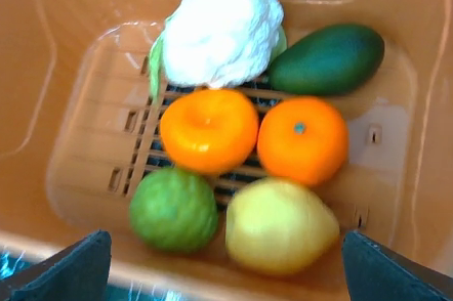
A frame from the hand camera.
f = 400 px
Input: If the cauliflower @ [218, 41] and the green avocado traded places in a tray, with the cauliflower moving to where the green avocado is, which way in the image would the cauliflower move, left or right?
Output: Right.
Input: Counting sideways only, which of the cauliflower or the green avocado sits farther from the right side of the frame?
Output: The cauliflower.
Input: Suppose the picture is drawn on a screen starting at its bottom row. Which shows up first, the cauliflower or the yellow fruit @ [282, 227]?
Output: The yellow fruit.
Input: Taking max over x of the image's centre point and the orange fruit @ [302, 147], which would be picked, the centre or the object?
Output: The object.
